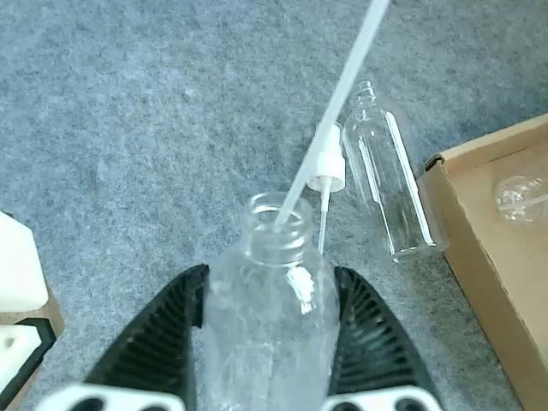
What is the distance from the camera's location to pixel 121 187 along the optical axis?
22.6cm

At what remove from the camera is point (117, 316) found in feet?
0.663

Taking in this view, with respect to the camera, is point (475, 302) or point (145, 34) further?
point (145, 34)

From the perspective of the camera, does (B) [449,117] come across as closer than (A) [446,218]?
No

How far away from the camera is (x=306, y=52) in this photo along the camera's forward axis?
276 millimetres

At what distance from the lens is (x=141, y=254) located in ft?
0.704

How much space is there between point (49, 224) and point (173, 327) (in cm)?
15.7

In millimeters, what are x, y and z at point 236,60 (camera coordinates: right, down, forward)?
(-33, -100, 267)

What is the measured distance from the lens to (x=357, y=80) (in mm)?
273

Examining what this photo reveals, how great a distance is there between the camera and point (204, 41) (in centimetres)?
26.9

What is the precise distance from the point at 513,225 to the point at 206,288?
0.697ft

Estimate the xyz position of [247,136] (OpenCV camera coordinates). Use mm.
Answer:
(-24, -45, 248)

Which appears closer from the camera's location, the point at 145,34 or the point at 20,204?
the point at 20,204

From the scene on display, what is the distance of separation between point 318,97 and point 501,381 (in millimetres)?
204

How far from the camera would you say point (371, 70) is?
0.909 ft

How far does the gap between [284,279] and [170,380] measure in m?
0.054

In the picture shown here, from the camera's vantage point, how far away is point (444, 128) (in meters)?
0.268

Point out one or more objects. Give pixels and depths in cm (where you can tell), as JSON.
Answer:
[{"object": "bare bottle", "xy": [390, 189], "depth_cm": 24.7}, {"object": "open bottle", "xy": [270, 335]}, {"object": "thin dip tube", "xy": [334, 103]}]
